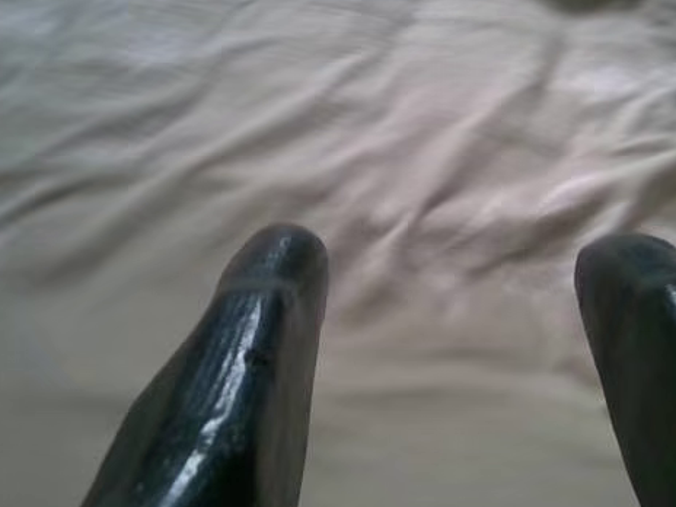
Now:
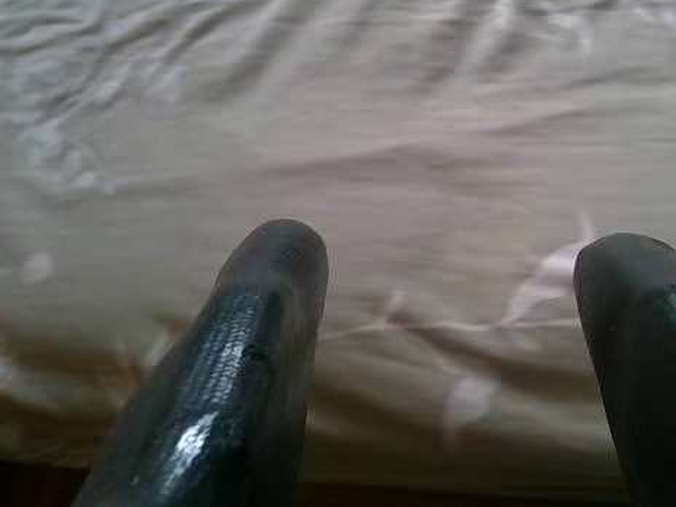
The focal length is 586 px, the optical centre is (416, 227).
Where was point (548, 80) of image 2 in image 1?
[407, 347]
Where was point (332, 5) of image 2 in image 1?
[201, 206]
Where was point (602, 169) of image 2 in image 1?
[444, 470]
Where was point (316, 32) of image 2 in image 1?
[174, 234]
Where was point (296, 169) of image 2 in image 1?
[100, 402]
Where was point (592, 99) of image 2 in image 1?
[448, 379]
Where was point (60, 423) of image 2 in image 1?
out of view
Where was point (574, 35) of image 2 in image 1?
[443, 300]
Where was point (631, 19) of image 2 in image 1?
[502, 294]
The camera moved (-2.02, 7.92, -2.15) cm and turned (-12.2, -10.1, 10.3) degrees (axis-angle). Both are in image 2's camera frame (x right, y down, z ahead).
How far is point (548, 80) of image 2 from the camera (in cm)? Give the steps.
Same point in image 1: (407, 347)
Lens distortion: small
Corrected for the turn = (407, 347) rotated by (12.2, 10.1, -10.3) degrees = (521, 212)
Parallax in y = 212 - 80 = 132 px
Pixels from centre = 212 - 227 = -15 px
Depth = (focal length · move down - pixels from centre · move ahead) / parallax = (586 · 7.92 - (-15) · (-2.15)) / 132 = (4641.12 - 32.25) / 132 = 4608.87 / 132 = 34.9 cm
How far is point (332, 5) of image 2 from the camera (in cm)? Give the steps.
Same point in image 1: (201, 206)
Lens distortion: small
Corrected for the turn = (201, 206) rotated by (12.2, 10.1, -10.3) degrees = (297, 112)
Parallax in y = 112 - 5 = 107 px
Pixels from centre = 112 - 227 = -115 px
Depth = (focal length · move down - pixels from centre · move ahead) / parallax = (586 · 7.92 - (-115) · (-2.15)) / 107 = (4641.12 - 247.25) / 107 = 4393.87 / 107 = 41.1 cm
